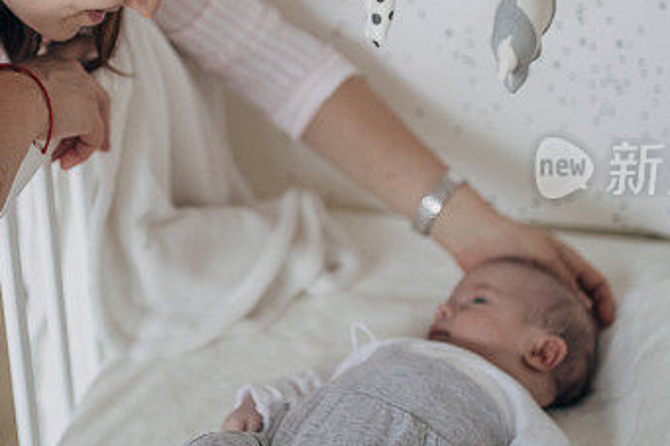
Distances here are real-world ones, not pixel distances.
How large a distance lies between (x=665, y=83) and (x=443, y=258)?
1.02 ft

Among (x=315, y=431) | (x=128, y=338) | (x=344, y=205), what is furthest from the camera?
(x=344, y=205)

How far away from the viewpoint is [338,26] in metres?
1.49

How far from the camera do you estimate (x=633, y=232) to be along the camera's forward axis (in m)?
1.52

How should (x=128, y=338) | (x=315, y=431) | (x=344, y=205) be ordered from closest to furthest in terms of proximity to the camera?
1. (x=315, y=431)
2. (x=128, y=338)
3. (x=344, y=205)

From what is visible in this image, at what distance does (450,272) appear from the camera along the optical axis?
4.74ft

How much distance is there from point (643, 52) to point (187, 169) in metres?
0.52

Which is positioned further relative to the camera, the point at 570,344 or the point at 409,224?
the point at 409,224

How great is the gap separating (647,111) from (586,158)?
0.09m

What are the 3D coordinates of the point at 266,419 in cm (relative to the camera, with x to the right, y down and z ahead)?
(-6, 18, 114)

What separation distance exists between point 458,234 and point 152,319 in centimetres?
33

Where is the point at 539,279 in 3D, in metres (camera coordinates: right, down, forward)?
(0.20, 0.05, 1.25)

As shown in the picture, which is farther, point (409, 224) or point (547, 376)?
point (409, 224)

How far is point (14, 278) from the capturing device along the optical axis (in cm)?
106

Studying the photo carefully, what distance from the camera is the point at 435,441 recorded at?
1.08 m

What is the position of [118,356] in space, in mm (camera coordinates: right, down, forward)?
(-225, 140, 1292)

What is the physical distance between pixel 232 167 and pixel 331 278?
18 cm

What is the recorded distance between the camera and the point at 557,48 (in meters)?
1.44

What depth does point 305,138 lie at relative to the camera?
1372 millimetres

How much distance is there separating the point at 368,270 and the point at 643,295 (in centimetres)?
30

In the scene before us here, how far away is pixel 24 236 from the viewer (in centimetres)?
141

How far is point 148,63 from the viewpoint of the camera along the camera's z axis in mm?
1312

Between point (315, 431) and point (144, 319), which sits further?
point (144, 319)
